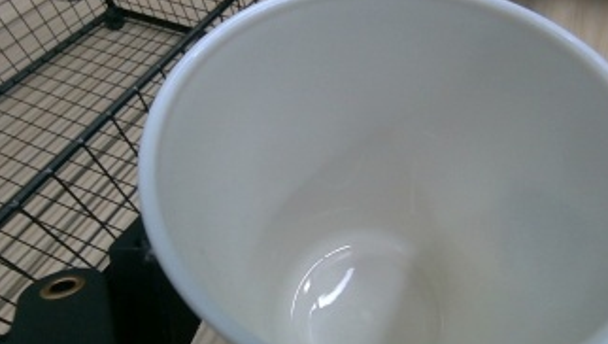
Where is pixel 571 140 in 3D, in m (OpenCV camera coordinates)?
(0.055, -0.006, 0.079)

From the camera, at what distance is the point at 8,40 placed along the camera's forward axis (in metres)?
0.360

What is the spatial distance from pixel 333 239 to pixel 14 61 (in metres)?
0.330

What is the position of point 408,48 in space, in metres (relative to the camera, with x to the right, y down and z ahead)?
(0.025, -0.029, 0.094)

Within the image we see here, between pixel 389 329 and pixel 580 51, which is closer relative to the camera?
pixel 580 51

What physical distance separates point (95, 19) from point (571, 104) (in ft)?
1.248

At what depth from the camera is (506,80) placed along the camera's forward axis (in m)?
0.088

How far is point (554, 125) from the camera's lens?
82 mm

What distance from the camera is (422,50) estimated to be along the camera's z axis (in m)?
0.094

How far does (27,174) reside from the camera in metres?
0.268

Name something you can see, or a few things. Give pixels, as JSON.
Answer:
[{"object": "cup", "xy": [408, 193]}]

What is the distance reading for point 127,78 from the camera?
0.317 m

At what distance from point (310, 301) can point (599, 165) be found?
9.4 cm

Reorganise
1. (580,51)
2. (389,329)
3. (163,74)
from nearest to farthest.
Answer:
(580,51)
(389,329)
(163,74)

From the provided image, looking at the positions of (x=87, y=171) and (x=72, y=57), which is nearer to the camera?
(x=87, y=171)

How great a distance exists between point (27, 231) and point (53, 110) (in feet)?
0.329

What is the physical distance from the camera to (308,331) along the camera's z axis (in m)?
0.130

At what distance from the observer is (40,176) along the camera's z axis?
0.130 metres
